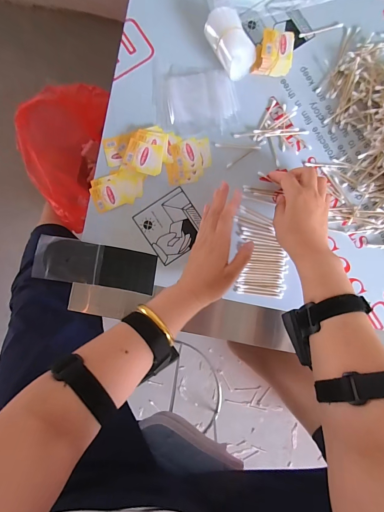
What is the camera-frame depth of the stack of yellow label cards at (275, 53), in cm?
43.6
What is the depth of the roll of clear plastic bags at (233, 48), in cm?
43.4
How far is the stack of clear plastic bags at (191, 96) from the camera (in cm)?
45.1
